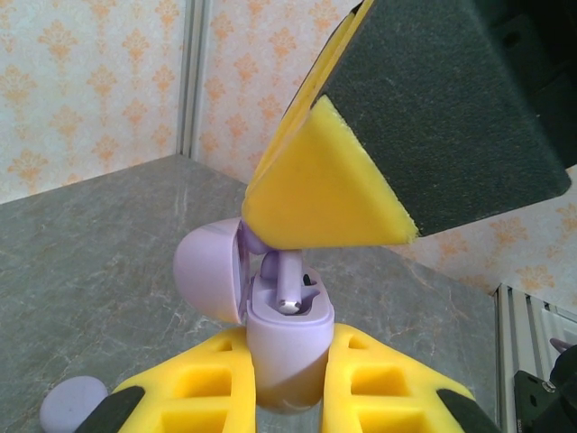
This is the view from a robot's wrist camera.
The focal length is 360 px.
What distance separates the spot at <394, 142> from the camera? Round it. 0.07 meters
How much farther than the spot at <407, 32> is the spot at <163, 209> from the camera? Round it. 0.54 meters
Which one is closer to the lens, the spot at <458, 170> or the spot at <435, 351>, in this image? The spot at <458, 170>
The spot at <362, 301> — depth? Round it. 0.51 meters
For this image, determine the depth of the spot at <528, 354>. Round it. 0.49 meters
